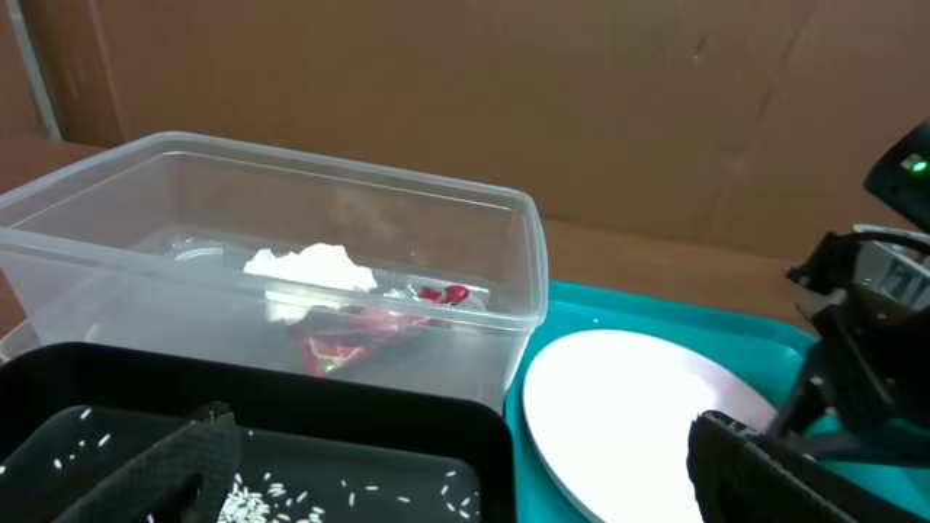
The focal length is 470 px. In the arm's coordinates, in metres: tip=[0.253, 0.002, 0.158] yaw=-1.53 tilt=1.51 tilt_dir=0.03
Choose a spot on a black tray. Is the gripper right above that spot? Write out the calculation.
Black tray: pixel (340, 436)
Spot straight below the gripper: below the image
Error right in the image: about -0.046 m
Error up in the image: about 0.123 m
Image right, in the arm's axes = (cos(yaw), sin(yaw)) = (cos(-1.53), sin(-1.53)) = (0.041, -0.999)
Image up, in the arm's axes = (-sin(yaw), cos(yaw)) = (0.999, 0.041)
Move = error right * image right + error up * image up = -0.046 * (0.041, -0.999) + 0.123 * (0.999, 0.041) = (0.121, 0.051) m
Target = tip + move = (0.253, 0.002) + (0.121, 0.051) = (0.374, 0.053) m
Length of the move = sqrt(0.121^2 + 0.051^2) = 0.131 m
Lined up (within 0.02 m)? 0.131 >= 0.02, so no
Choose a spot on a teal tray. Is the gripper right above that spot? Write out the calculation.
Teal tray: pixel (757, 346)
Spot straight below the gripper: below the image
Error right in the image: about 0.301 m
Error up in the image: about 0.275 m
Image right, in the arm's axes = (cos(yaw), sin(yaw)) = (cos(-1.53), sin(-1.53)) = (0.041, -0.999)
Image up, in the arm's axes = (-sin(yaw), cos(yaw)) = (0.999, 0.041)
Move = error right * image right + error up * image up = 0.301 * (0.041, -0.999) + 0.275 * (0.999, 0.041) = (0.287, -0.289) m
Target = tip + move = (0.253, 0.002) + (0.287, -0.289) = (0.540, -0.287) m
Length of the move = sqrt(0.287^2 + (-0.289)^2) = 0.407 m
Lined up (within 0.02 m)? 0.407 >= 0.02, so no
